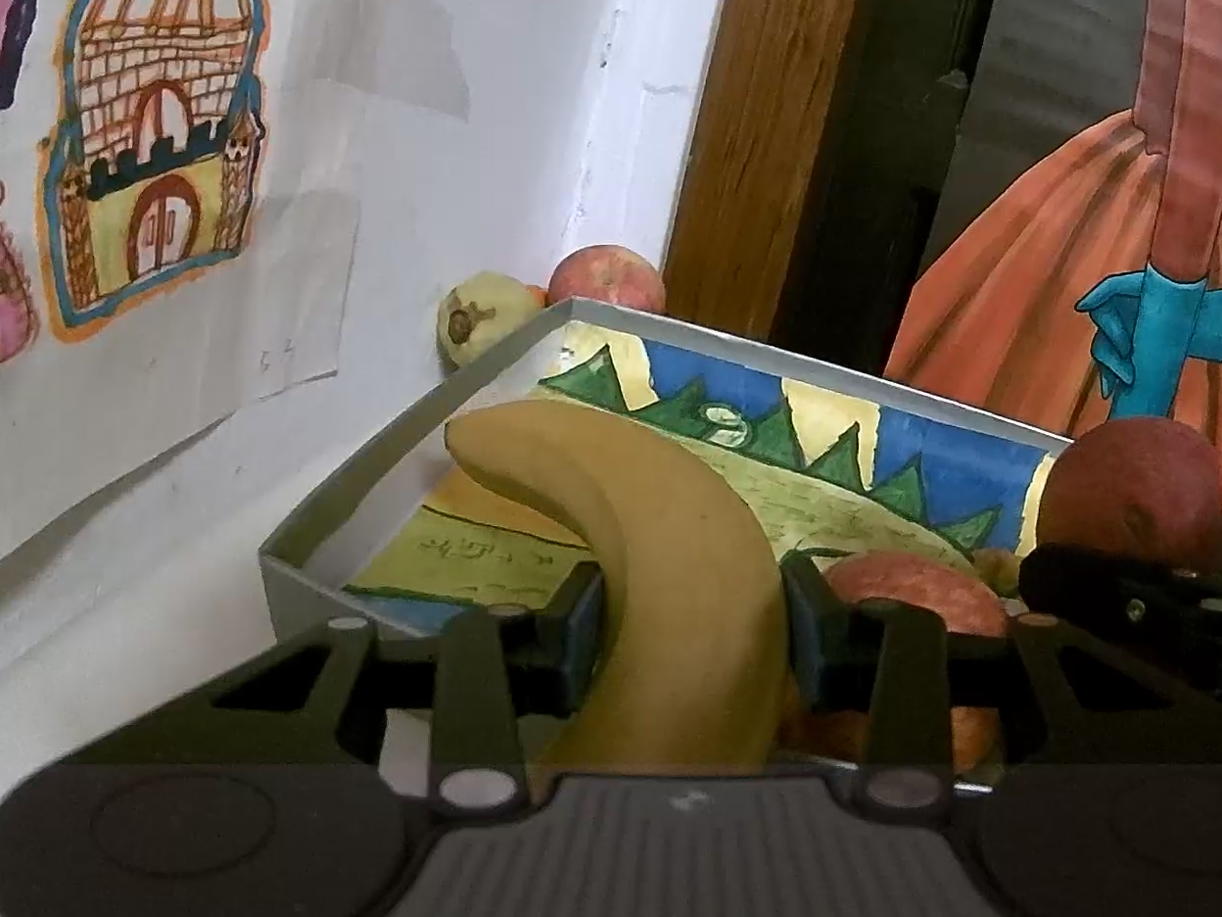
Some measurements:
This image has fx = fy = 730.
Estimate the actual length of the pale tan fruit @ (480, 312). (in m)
Around 0.050 m.

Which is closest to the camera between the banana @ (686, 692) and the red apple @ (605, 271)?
The banana.

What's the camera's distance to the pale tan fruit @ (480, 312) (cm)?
Around 33.2 cm.

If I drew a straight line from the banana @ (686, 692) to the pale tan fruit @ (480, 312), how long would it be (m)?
Around 0.254 m.

